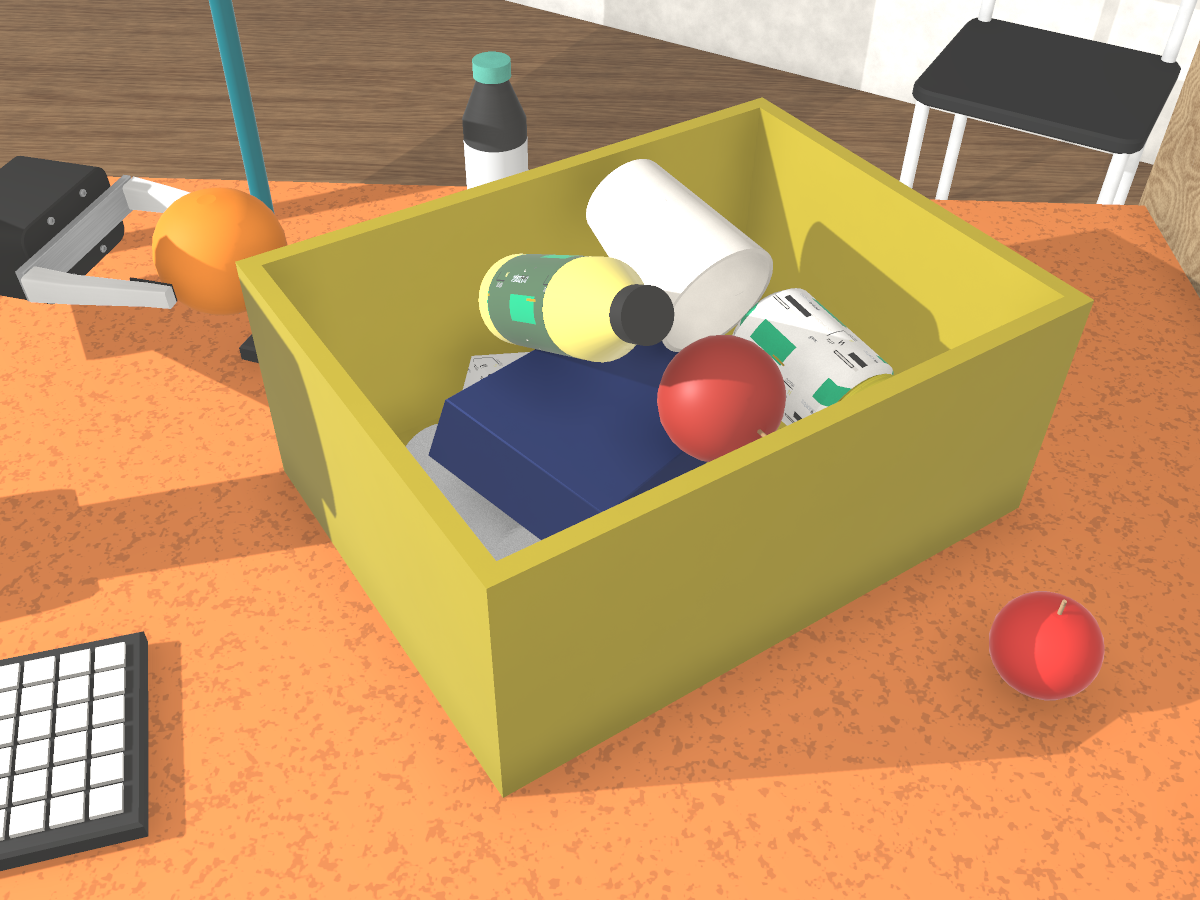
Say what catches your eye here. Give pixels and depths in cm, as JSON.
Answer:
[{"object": "cup", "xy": [679, 249], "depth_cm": 71.0}]

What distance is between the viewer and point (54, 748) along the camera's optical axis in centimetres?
62.4

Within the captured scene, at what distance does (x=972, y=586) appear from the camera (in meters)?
0.74

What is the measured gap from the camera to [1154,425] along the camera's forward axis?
85.4cm

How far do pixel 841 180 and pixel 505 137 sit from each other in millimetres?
282

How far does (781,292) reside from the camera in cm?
72.0

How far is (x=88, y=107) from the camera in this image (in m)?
3.15

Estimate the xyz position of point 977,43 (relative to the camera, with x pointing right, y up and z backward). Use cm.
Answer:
(78.1, 84.1, -243.0)

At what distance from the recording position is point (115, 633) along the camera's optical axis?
0.70 metres

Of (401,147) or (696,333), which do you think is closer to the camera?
(696,333)

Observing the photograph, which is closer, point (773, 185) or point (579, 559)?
point (579, 559)

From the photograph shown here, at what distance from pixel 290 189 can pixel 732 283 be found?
0.50 meters

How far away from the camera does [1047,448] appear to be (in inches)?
32.85

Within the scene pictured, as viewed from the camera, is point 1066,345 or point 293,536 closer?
point 1066,345

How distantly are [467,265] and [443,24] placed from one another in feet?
10.03

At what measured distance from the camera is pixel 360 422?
589 mm

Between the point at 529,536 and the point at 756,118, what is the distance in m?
0.35

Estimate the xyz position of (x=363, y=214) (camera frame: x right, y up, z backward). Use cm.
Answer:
(-21.2, 21.1, -105.1)
